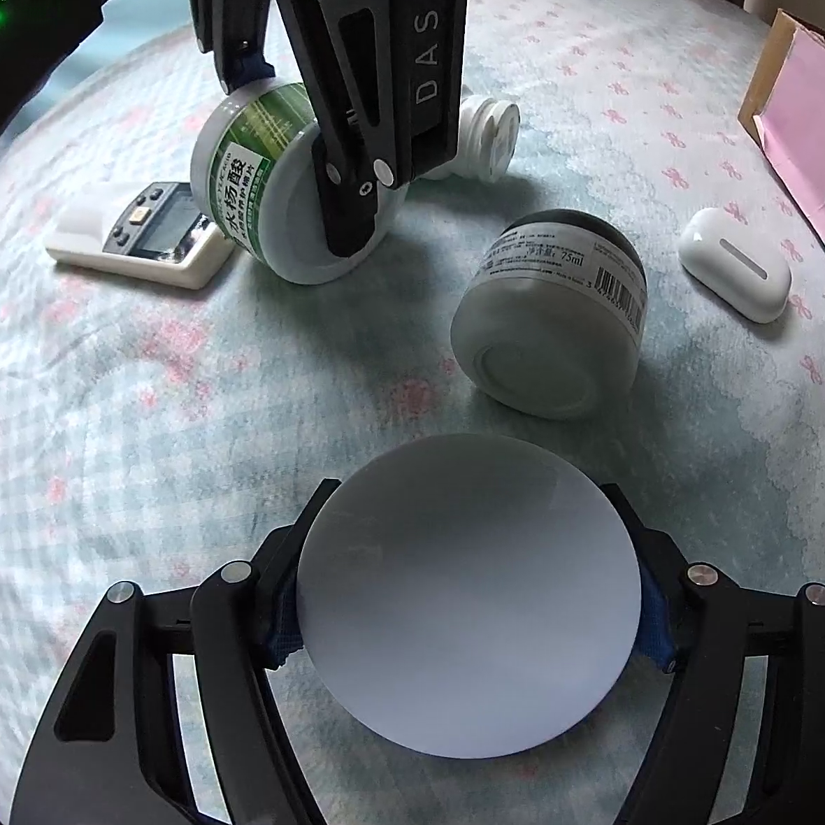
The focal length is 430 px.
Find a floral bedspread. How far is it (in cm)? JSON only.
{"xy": [122, 441], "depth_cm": 12.6}
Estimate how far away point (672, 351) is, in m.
0.148
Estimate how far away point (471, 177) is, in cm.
17.5
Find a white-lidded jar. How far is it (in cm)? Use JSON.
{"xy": [468, 623], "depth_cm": 7.1}
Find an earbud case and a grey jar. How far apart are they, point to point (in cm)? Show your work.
Earbud case: pixel (737, 273), depth ≈ 15.2 cm
Grey jar: pixel (556, 322), depth ≈ 10.2 cm
Offset in the image plane ≈ 9.6 cm
Depth offset = 15.2 − 10.2 = 5.0 cm
Straight-line distance = √(offset in the image plane² + depth offset²) = √(9.6² + 5.0²) = 10.8 cm
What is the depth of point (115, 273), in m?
0.157
